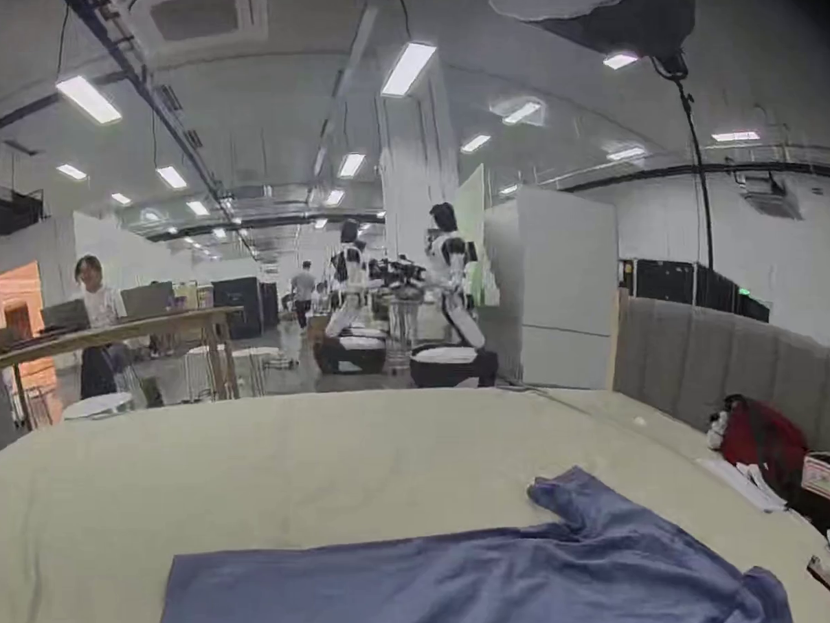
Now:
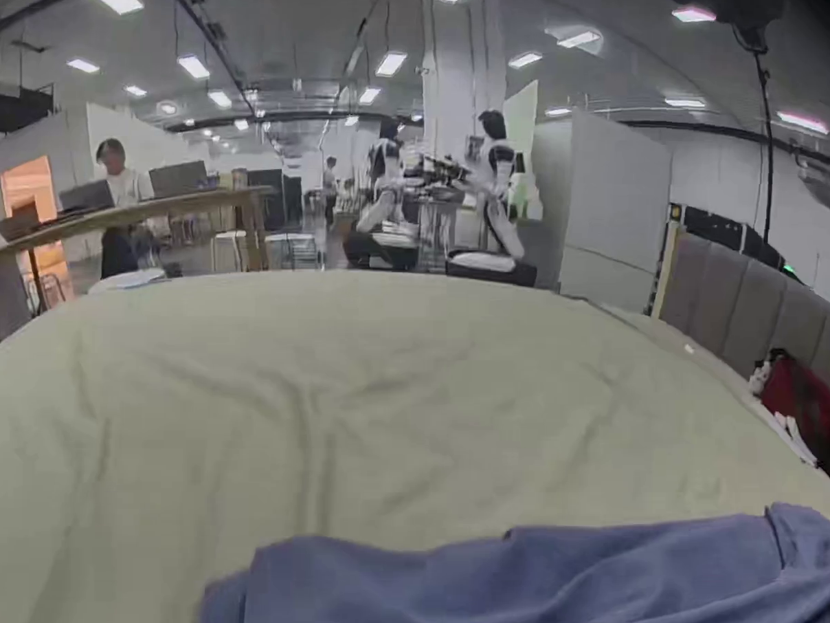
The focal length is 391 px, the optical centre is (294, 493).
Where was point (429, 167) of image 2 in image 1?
[388, 268]
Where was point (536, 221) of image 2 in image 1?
[493, 306]
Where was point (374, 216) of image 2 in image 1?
[340, 320]
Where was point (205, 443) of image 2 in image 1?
[115, 612]
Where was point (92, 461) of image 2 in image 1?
[26, 622]
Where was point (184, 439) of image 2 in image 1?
[99, 607]
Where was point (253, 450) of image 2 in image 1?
[152, 621]
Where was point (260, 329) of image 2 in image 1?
[193, 478]
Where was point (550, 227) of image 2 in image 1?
[507, 311]
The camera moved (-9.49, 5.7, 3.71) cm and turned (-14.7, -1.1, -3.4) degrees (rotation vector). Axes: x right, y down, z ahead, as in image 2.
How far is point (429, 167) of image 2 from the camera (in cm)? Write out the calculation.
Match in image 1: (388, 268)
Lens distortion: too large to triangulate
Depth ≈ 217.2 cm
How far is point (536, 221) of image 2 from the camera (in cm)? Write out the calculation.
Match in image 1: (493, 306)
Lens distortion: too large to triangulate
Depth ≈ 242.8 cm
